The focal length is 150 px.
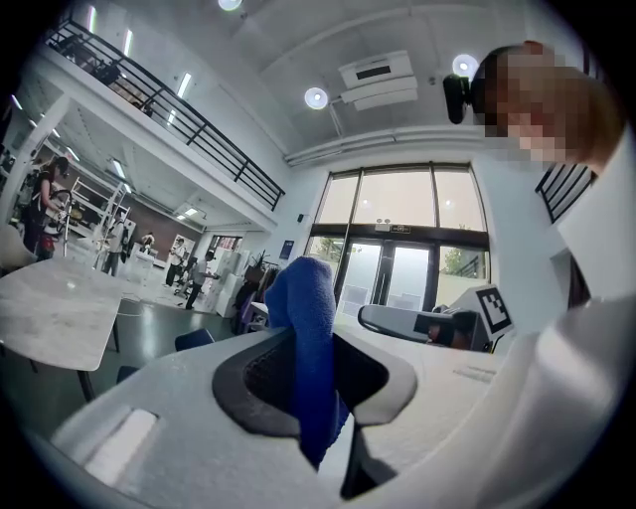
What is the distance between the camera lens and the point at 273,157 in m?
3.97

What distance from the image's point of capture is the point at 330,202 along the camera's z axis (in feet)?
12.21

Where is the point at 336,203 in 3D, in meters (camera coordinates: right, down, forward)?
(0.537, -1.157, 3.619)

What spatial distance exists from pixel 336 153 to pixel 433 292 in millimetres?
3827

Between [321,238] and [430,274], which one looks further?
[321,238]

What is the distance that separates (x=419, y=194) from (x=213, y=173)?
4.13m

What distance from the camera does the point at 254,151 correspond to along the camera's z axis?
11.308ft

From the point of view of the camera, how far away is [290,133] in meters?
4.02

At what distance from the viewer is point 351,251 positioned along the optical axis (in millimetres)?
2901

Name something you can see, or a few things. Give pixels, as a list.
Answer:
- cloth (309, 339)

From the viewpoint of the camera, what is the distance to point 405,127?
2450 millimetres

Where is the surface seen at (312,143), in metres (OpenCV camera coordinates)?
(-0.074, -3.452, 4.278)

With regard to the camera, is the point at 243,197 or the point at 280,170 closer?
the point at 243,197

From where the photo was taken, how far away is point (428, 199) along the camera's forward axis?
247.8 cm

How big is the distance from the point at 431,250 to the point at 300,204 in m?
3.06

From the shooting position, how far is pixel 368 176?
346.0 centimetres

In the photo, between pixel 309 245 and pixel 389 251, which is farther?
pixel 309 245

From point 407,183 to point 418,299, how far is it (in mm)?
2445
